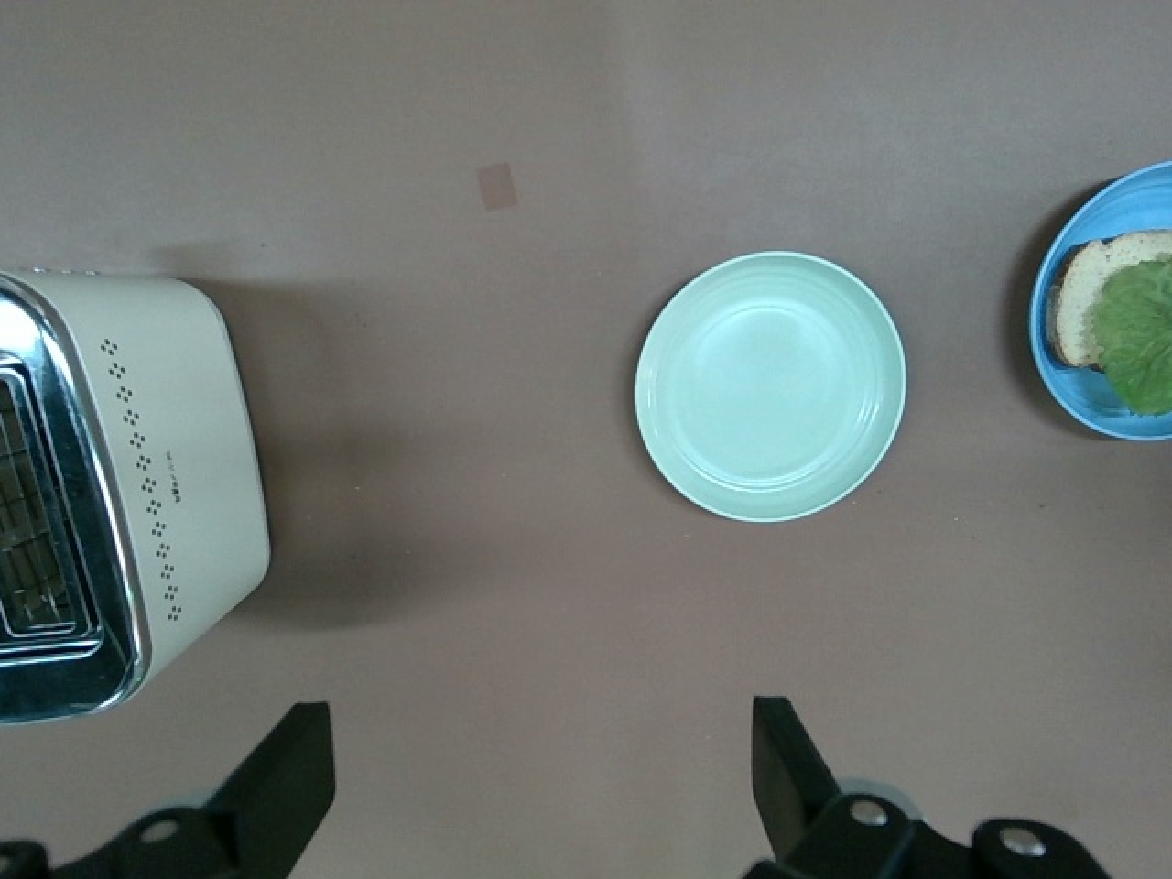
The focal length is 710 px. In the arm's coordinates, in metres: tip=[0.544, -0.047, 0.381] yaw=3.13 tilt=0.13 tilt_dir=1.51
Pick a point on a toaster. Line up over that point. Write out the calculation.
Toaster: pixel (129, 497)
Going straight down, the gripper lands at: (581, 417)
Offset right in the picture ≈ -0.246 m
Offset up in the picture ≈ -0.011 m
Picture right, in the arm's axes = (cos(yaw), sin(yaw)) = (cos(3.13), sin(3.13)) = (-1.000, 0.012)
Picture up, in the arm's axes = (-sin(yaw), cos(yaw)) = (-0.012, -1.000)
Move = offset right · picture right + offset up · picture up = -0.246 · (-1.000, 0.012) + (-0.011) · (-0.012, -1.000) = (0.246, 0.008) m
Goal = tip + move = (0.544, -0.047) + (0.246, 0.008) = (0.790, -0.039) m
Distance to move = √(0.246² + 0.008²) = 0.246 m
Lined up to begin with (within 0.02 m)? 0.246 ≥ 0.02, so no
